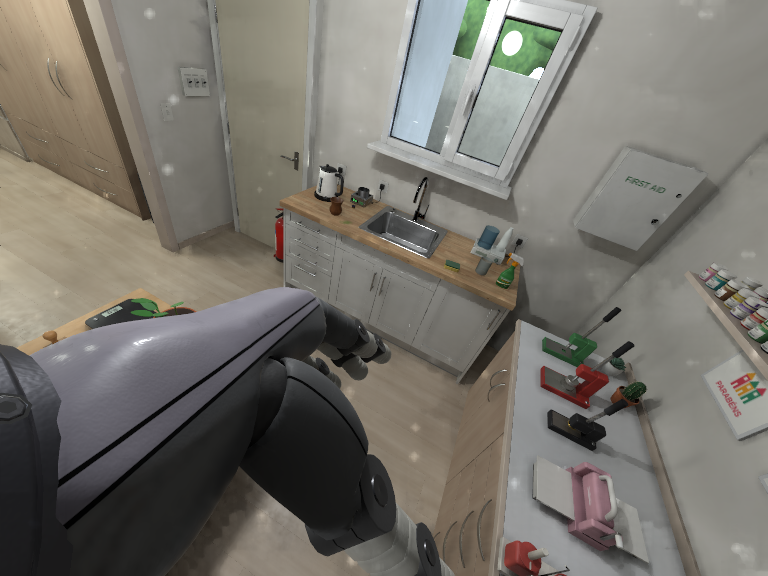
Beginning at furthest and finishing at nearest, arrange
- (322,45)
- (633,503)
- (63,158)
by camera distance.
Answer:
(63,158) > (322,45) > (633,503)

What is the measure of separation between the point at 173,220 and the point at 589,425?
3265 mm

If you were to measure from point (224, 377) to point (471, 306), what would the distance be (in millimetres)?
1902

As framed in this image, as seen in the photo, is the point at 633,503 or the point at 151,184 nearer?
the point at 633,503

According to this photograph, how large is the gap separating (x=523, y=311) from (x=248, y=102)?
279.8 centimetres

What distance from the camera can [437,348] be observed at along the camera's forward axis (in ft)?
7.144

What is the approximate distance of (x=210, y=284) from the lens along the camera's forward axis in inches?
98.19

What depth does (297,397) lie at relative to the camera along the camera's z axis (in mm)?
71

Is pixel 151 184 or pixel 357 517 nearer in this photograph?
pixel 357 517

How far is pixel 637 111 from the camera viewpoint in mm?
1498

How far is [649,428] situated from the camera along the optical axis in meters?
1.244

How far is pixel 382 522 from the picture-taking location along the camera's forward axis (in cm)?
8.0

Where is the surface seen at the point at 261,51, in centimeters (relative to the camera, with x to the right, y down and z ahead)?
(-87.6, -169.1, 204.8)

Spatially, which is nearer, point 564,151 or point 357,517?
point 357,517

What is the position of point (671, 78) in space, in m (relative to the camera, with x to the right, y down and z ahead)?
(1.399, -1.019, 1.394)

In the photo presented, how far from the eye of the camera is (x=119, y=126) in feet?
8.014

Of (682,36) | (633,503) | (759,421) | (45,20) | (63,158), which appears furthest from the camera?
(63,158)

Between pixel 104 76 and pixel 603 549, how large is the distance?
3.988 meters

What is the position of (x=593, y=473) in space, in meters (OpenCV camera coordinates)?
(0.700, 0.620, 0.957)

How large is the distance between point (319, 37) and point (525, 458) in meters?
2.643

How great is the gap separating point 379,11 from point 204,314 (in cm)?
236.2

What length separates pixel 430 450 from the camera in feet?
6.044

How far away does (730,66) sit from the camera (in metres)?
1.304
